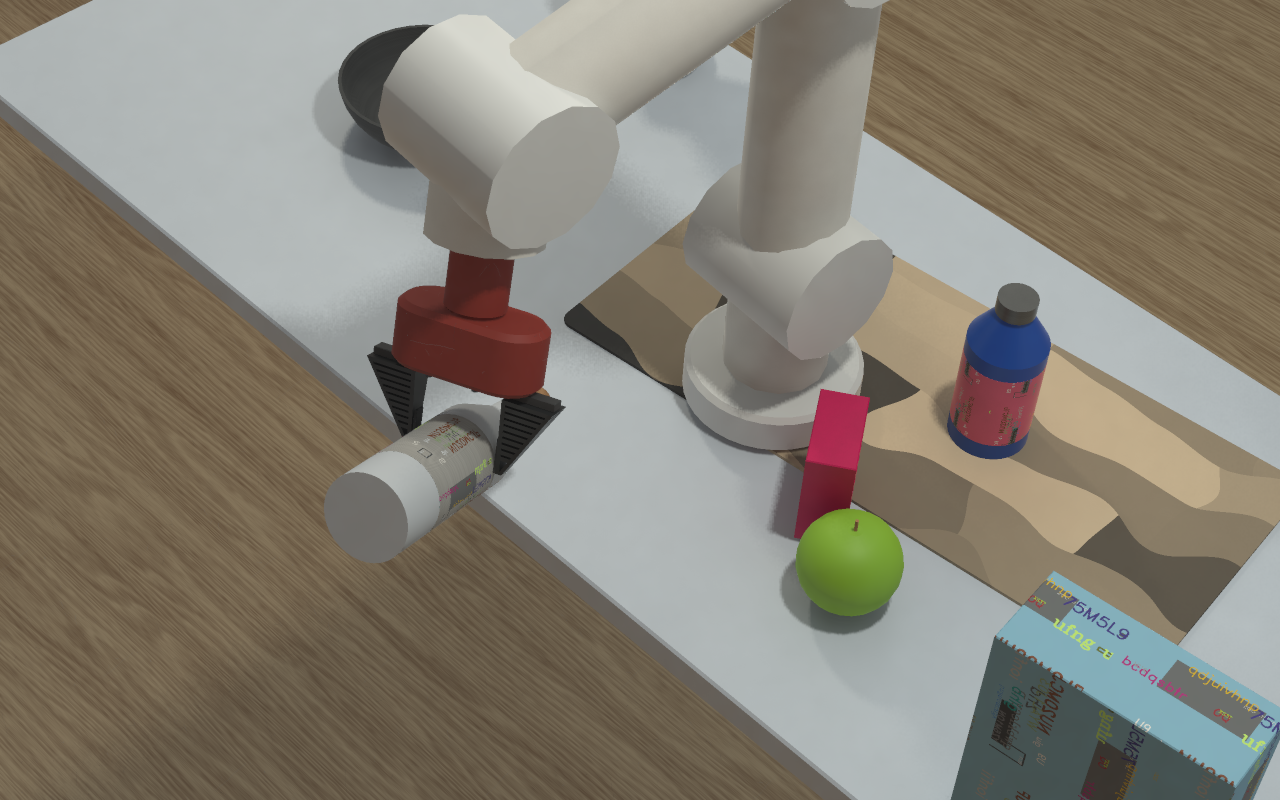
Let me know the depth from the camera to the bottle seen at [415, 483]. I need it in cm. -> Roughly 137cm
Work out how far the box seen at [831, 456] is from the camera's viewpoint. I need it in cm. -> Roughly 154cm
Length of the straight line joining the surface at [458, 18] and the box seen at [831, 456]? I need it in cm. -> Roughly 40cm
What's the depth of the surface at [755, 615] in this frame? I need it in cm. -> Roughly 155cm
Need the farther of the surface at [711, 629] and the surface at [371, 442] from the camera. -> The surface at [371, 442]
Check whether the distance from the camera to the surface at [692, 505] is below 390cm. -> Yes
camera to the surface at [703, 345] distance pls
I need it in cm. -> Roughly 167cm
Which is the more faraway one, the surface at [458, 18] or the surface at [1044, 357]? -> The surface at [1044, 357]
